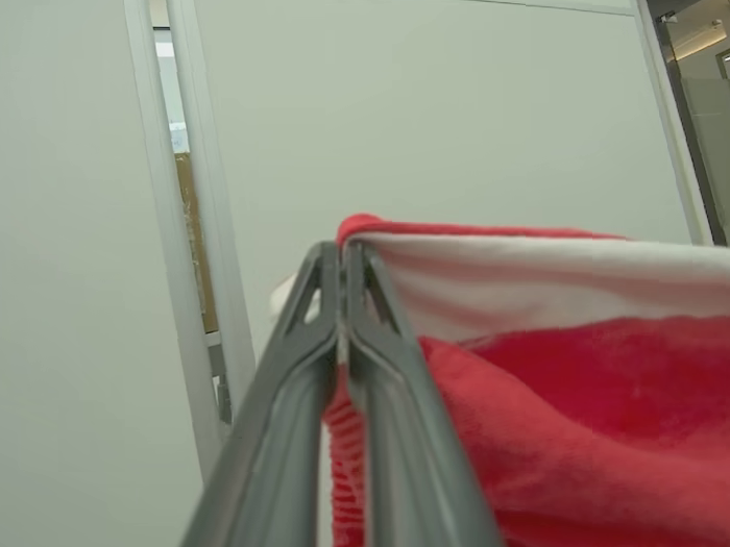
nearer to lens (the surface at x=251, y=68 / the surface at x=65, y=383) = surface at x=65, y=383
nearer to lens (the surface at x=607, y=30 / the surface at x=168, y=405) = surface at x=168, y=405
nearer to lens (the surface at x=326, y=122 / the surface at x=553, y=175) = surface at x=326, y=122
